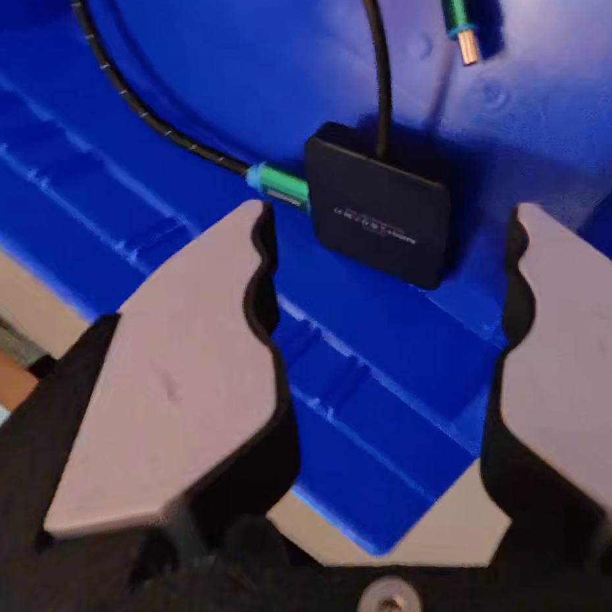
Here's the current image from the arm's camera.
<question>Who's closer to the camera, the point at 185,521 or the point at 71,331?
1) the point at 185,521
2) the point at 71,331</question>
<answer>1</answer>
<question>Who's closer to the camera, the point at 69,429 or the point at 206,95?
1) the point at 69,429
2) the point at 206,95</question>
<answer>1</answer>
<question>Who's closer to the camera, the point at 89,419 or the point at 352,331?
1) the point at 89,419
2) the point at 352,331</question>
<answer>1</answer>
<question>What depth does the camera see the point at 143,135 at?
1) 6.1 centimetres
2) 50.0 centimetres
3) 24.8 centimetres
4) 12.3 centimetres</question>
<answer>3</answer>
